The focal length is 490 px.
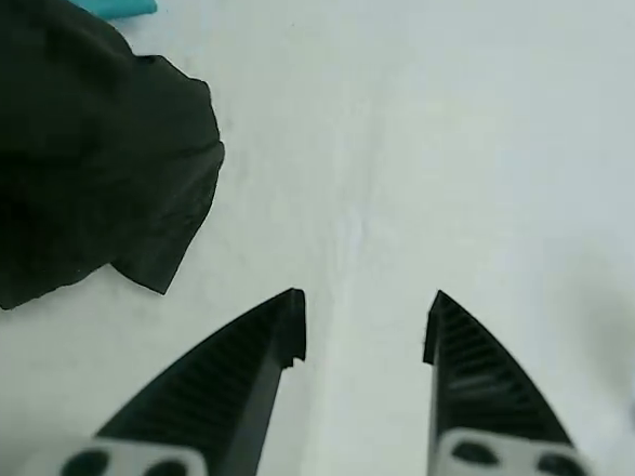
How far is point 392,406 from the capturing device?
307mm

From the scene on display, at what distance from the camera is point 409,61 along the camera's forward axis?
0.35 m

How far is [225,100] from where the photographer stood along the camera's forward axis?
31.9 centimetres

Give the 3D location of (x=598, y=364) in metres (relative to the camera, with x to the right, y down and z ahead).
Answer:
(0.199, 0.089, 0.339)

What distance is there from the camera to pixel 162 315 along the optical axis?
0.953 feet

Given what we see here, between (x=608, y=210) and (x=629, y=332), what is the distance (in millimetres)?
91

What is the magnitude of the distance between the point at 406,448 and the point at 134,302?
0.19 meters

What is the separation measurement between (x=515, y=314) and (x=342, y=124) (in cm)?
17.7

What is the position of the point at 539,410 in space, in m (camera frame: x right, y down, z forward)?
(0.040, 0.031, 0.087)

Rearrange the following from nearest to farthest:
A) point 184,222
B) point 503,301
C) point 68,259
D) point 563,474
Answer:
point 563,474 < point 68,259 < point 184,222 < point 503,301

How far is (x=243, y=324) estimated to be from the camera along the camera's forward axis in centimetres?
11.8

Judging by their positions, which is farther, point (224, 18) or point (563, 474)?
point (224, 18)

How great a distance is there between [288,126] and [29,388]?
0.704 feet

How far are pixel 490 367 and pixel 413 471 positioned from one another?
0.772 feet

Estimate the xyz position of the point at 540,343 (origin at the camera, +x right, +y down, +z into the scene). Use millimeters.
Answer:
(154, 73, 334)

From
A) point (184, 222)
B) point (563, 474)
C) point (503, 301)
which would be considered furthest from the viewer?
point (503, 301)

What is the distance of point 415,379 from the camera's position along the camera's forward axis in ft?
1.03

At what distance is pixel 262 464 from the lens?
288 mm

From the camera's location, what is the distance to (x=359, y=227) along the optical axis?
323 mm

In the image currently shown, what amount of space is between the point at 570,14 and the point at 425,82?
0.15 m

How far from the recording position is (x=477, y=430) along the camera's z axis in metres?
0.08

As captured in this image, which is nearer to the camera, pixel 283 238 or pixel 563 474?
pixel 563 474

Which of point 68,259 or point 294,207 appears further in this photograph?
point 294,207
